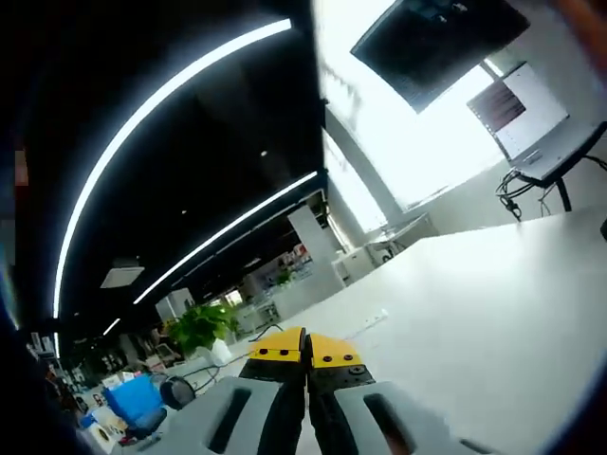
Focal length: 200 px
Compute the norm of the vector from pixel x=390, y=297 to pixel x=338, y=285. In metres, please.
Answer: 0.59 meters.
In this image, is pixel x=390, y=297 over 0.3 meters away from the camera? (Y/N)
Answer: Y.
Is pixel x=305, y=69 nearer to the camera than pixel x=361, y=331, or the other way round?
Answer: Pixel x=361, y=331.
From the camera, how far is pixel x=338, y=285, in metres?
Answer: 1.13 meters.
